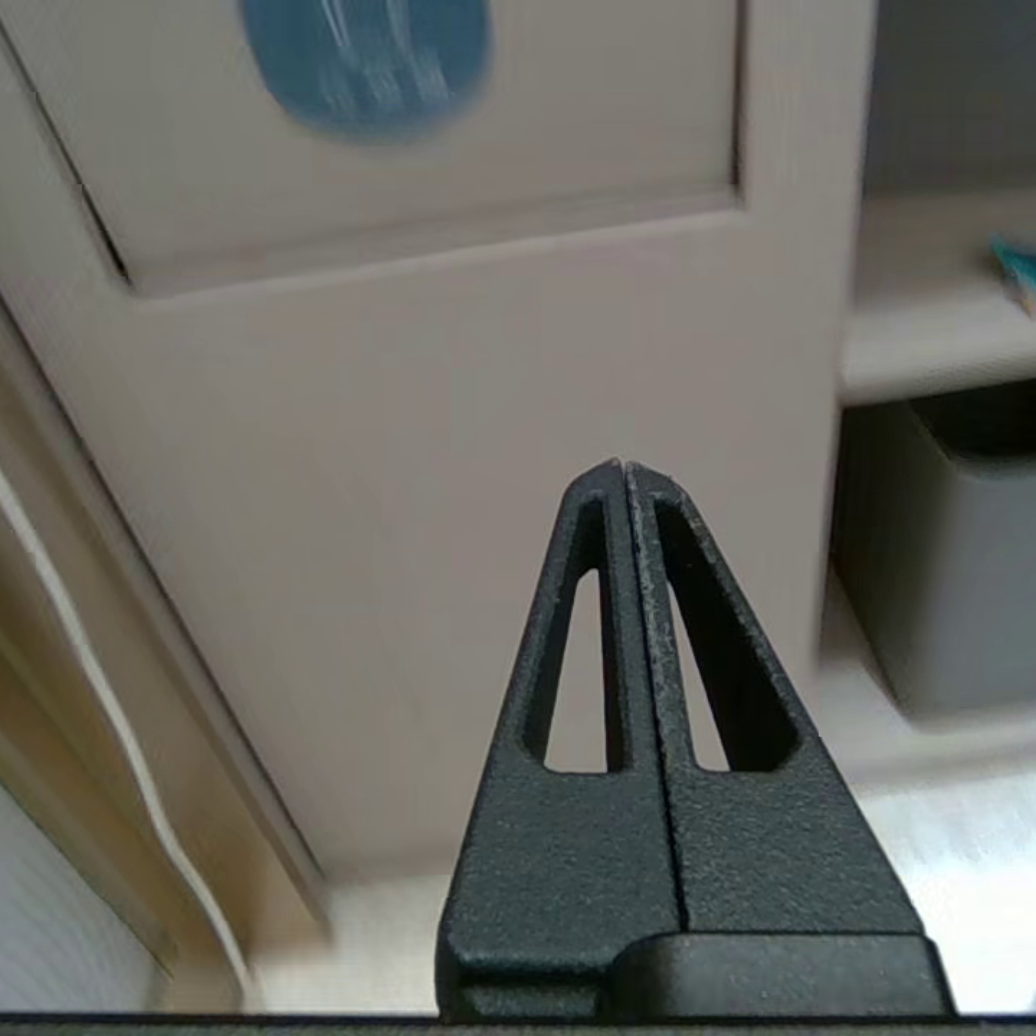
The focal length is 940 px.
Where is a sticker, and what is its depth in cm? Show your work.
Position in the image: (373, 62)
Edges: (259, 70), (485, 70)
Apparent size = 485 - 259 = 226 px
Actual size ≈ 9.4 cm
Distance from the camera = focal length × actual size / apparent size = 940 × 9.4 / 226 = 39.1 cm
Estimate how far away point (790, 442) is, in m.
0.542
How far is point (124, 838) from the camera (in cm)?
62.9
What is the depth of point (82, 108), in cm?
39.0
